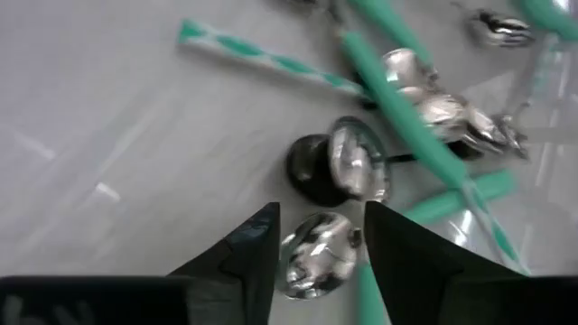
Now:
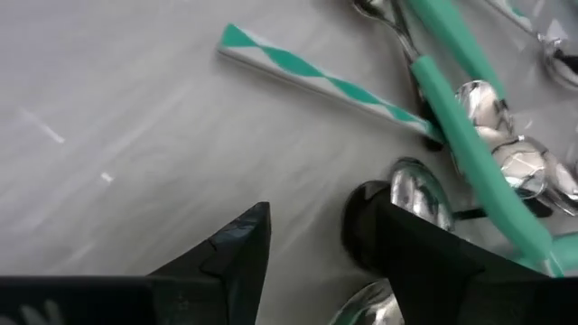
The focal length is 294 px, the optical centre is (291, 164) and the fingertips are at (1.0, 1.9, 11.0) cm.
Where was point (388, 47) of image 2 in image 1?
[323, 27]
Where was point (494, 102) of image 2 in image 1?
[417, 65]
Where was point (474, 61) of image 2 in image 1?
[397, 32]
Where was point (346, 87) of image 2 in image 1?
[288, 62]
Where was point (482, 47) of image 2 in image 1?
[409, 18]
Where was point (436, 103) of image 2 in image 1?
[363, 68]
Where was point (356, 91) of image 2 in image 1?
[297, 65]
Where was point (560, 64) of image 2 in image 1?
[482, 26]
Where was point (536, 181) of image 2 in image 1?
[459, 128]
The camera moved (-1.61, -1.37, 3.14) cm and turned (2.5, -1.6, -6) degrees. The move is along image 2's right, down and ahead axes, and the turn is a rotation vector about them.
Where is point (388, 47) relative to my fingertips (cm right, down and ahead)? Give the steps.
Match in image 1: (323, 27)
Lens distortion: small
Without the rotation = (323, 27) rotated by (-2.5, 1.6, 6) degrees = (344, 46)
Shift in x = 344 - 388 = -44 px
Pixels from centre = 344 - 291 = 53 px
Depth = (focal length * move right - pixels from centre * move ahead) / shift = (294 * (-1.61) - 53 * 3.14) / (-44) = (-473.34 - 166.42) / (-44) = -639.76 / (-44) = 14.5 cm
Right of the camera = (x - centre x) * depth / focal length = (388 - 291) * 14.5 / 294 = 4.8 cm
Down from the camera = (y - centre y) * depth / focal length = (47 - 164) * 14.5 / 294 = -5.8 cm
From the fingertips = (right, down, depth) - fingertips = (4.8, -5.8, 14.5) - (1.0, 1.9, 11.0) = (3.8, -7.7, 3.5) cm
Would closing now pinch that exact spot? no
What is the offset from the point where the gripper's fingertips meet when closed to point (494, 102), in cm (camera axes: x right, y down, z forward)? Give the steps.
Match in image 1: (417, 65)
Lens distortion: small
Without the rotation = (417, 65) rotated by (-2.5, 1.6, 6) degrees = (434, 92)
Shift in x = 434 - 494 = -60 px
Pixels from centre = 434 - 291 = 143 px
Depth = (focal length * move right - pixels from centre * move ahead) / shift = (294 * (-1.61) - 143 * 3.14) / (-60) = (-473.34 - 449.02) / (-60) = -922.36 / (-60) = 15.4 cm
Right of the camera: about 10.8 cm
Down from the camera: about -3.3 cm
From the fingertips = (right, down, depth) - fingertips = (10.8, -3.3, 15.4) - (1.0, 1.9, 11.0) = (9.8, -5.2, 4.4) cm
Would closing now pinch that exact spot? no
